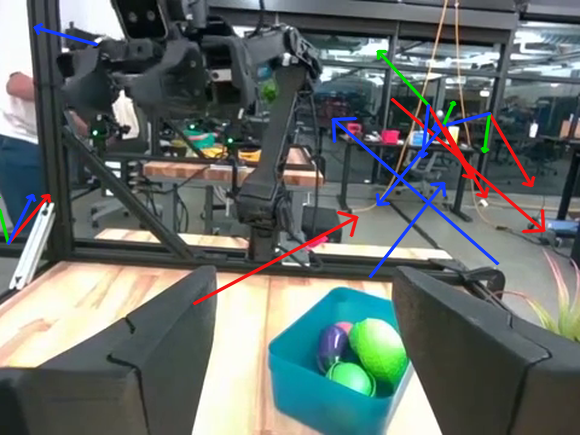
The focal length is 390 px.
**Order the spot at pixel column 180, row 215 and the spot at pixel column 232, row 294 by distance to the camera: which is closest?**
the spot at pixel column 232, row 294

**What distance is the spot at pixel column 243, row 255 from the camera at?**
73 centimetres

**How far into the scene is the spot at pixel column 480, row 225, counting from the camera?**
392 centimetres

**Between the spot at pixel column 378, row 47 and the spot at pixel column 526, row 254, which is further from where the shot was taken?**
the spot at pixel column 378, row 47

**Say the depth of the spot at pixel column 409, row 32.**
398 centimetres

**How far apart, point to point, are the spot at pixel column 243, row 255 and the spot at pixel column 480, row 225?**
374 centimetres

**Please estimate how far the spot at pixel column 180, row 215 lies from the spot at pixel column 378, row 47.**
318 centimetres

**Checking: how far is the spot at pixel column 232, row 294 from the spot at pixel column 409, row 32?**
412 centimetres

